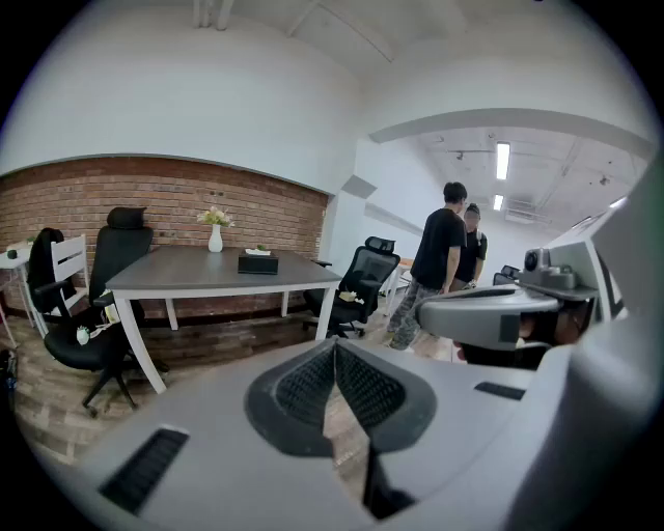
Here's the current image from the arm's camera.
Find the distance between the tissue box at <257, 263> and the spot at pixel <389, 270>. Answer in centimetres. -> 113.8cm
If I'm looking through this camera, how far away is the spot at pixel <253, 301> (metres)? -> 1.473m
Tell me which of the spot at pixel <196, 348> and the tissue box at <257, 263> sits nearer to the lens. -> the tissue box at <257, 263>
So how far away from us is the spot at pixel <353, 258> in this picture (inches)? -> 69.3in
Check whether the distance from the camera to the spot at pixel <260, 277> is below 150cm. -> yep
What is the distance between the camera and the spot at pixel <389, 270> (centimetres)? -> 142.6cm
